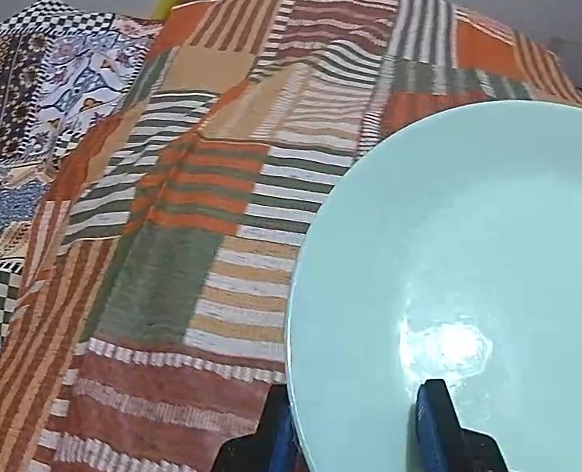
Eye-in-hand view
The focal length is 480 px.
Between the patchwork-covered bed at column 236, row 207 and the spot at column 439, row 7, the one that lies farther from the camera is the spot at column 439, row 7.
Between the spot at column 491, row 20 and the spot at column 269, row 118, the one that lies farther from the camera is the spot at column 491, row 20.
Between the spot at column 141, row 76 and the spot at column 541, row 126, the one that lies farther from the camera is the spot at column 141, row 76.
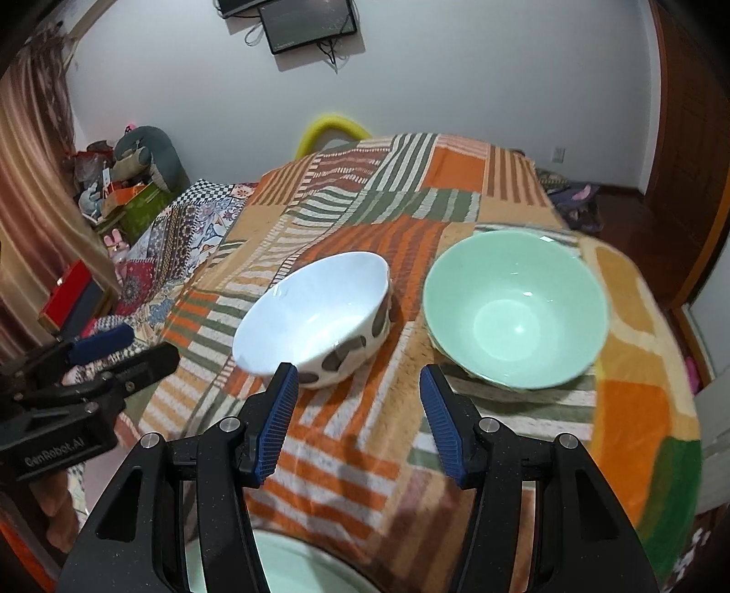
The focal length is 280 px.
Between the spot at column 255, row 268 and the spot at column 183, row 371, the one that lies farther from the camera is the spot at column 255, row 268.
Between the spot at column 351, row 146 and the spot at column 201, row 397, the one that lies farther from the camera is the spot at column 351, row 146.
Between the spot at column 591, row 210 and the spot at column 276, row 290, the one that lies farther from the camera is the spot at column 591, row 210.
